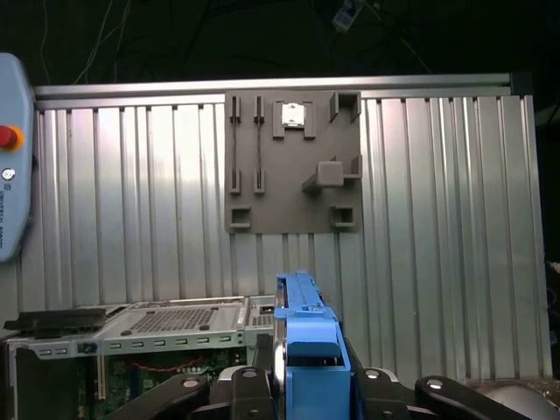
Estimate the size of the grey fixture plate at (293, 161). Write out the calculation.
True size ≈ 21.4 cm
Edges: (293, 92), (293, 233)
Size in the image = 233 − 92 = 141 px
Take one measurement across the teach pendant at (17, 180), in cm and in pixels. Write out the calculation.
True size ≈ 27.8 cm
Edges: (17, 58), (17, 252)
Size in the image = 252 − 58 = 194 px
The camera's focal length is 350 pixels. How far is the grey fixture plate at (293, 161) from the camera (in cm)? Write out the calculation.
Depth = focal length × true size / size in the image = 350 × 21.4 / 141 = 53.1 cm
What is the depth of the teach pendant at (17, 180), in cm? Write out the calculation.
Depth = focal length × true size / size in the image = 350 × 27.8 / 194 = 50.2 cm
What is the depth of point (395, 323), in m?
0.534
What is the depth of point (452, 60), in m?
1.430
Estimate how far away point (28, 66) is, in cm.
135.2
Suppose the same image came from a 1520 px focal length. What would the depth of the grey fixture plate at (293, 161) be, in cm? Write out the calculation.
Depth = focal length × true size / size in the image = 1520 × 21.4 / 141 = 230.7 cm
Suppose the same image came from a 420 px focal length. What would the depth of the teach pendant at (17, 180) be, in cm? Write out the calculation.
Depth = focal length × true size / size in the image = 420 × 27.8 / 194 = 60.2 cm
